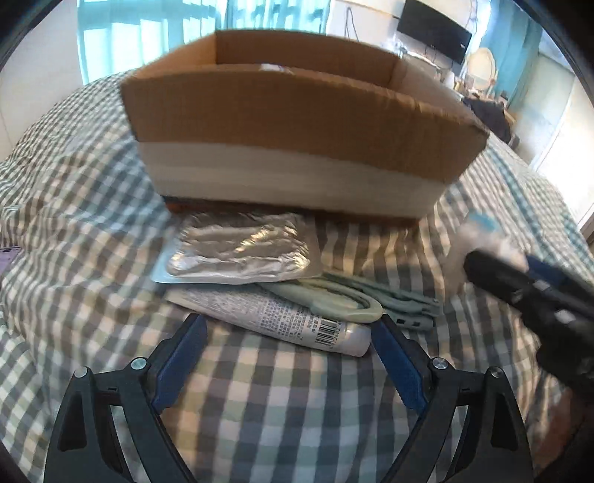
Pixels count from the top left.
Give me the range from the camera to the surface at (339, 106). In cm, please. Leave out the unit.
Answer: 8.4
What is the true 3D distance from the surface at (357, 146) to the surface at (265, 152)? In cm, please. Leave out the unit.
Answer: 4.7
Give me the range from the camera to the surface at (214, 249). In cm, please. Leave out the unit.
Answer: 11.8
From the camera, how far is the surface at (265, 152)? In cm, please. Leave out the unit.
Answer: 10.9
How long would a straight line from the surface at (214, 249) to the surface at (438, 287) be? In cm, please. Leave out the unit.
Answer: 15.4
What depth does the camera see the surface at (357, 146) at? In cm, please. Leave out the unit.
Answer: 10.3
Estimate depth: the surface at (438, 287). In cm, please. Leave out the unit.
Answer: 14.1
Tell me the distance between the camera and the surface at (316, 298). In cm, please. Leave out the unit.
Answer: 11.2
